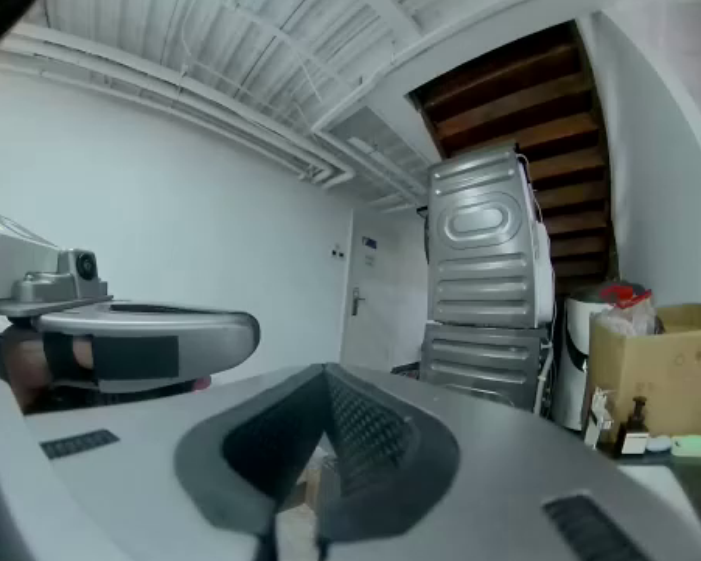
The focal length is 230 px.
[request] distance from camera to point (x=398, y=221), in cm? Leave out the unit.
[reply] 333.4
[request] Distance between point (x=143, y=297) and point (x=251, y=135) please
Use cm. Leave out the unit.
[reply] 159.0
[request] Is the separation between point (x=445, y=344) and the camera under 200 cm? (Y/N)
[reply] Y
